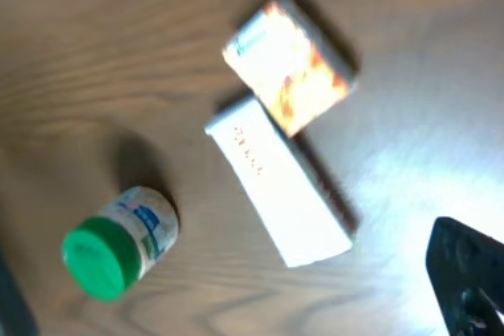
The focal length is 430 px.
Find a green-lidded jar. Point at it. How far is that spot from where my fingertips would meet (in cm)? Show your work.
Where the fingertips would meet: at (199, 265), depth ≈ 9.5 cm
Green-lidded jar: at (117, 243), depth ≈ 33.8 cm
Ahead = object depth - fingertip depth = 33.8 - 9.5 = 24.3 cm
Right of the fingertips ≈ -6.5 cm
Down from the fingertips ≈ 7.3 cm
Total distance = √(ahead² + right² + down²) = √(24.3² + (-6.5)² + 7.3²) = 26.2 cm
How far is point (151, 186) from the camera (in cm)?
40.0
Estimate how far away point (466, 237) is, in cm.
8.2
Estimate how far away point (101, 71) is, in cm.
38.7
